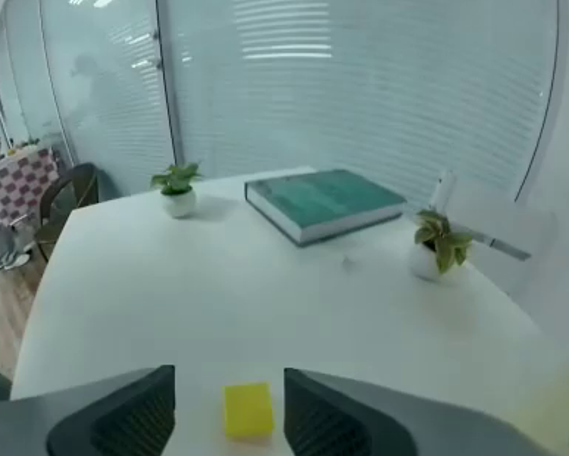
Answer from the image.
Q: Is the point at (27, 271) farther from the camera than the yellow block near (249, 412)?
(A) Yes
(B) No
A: (A)
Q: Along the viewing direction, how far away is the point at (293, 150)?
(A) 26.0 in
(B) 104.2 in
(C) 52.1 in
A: (A)
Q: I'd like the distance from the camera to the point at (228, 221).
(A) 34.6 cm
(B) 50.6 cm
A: (A)
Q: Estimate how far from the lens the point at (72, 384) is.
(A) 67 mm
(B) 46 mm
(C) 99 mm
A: (C)
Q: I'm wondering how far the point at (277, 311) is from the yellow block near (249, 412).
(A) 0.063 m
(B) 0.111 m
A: (B)
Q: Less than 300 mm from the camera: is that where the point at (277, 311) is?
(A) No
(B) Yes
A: (B)
